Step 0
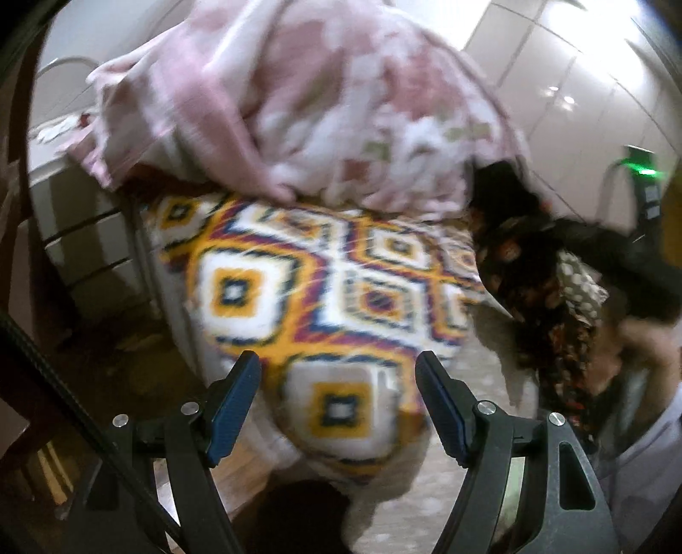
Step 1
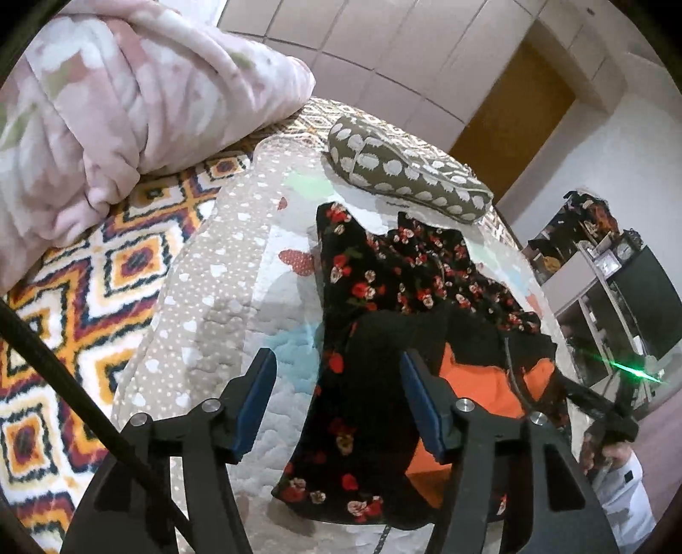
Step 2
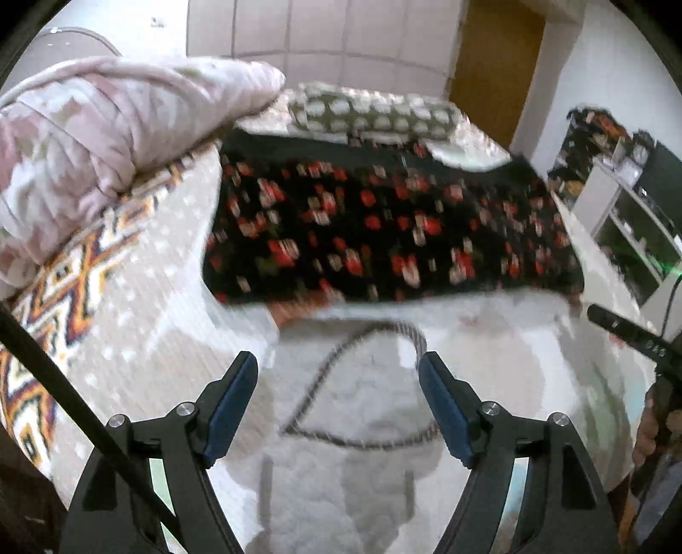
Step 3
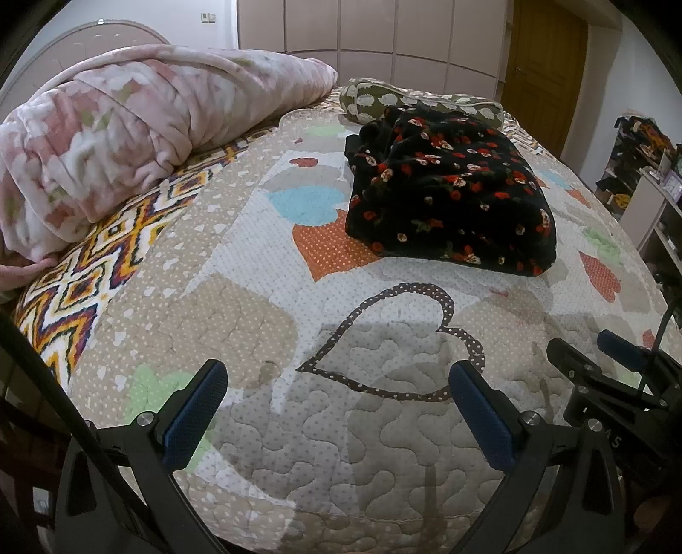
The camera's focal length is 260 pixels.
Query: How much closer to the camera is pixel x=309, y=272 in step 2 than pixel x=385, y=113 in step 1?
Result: 59.2 inches.
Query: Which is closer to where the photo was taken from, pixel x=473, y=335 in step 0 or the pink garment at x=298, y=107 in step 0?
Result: The pink garment at x=298, y=107 in step 0.
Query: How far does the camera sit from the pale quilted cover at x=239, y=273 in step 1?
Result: About 10.0 inches.
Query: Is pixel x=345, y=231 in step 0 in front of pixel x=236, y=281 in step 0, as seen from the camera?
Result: No.
